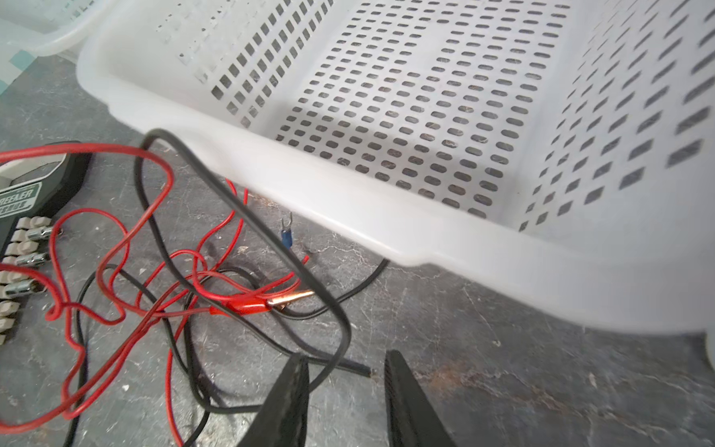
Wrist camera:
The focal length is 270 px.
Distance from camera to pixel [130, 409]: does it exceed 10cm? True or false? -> True.
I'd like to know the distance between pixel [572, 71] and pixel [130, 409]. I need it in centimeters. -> 34.6cm.
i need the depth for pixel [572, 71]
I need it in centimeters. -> 17.3cm.
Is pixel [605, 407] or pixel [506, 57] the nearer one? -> Pixel [605, 407].
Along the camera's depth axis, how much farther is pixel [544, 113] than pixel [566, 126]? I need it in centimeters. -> 2.7cm.
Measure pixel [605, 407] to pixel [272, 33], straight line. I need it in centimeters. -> 29.2cm.
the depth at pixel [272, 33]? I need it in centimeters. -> 20.7cm.
